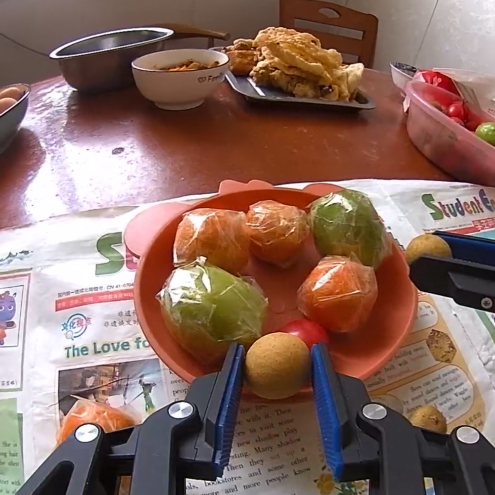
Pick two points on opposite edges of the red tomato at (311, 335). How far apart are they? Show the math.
Physical size ≈ 2.2 cm
Endpoints: (287, 323), (328, 343)
Size in the image = √((328 − 287)² + (343 − 323)²) = 46 px
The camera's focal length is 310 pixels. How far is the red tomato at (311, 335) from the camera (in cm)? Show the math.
Depth = focal length × physical size ÷ size in the image = 310 × 2.2 ÷ 46 = 14.8 cm
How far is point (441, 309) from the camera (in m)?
0.20
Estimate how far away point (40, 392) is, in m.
0.12
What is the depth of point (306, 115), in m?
0.35
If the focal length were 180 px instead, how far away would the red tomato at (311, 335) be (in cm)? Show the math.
Depth = focal length × physical size ÷ size in the image = 180 × 2.2 ÷ 46 = 8.6 cm
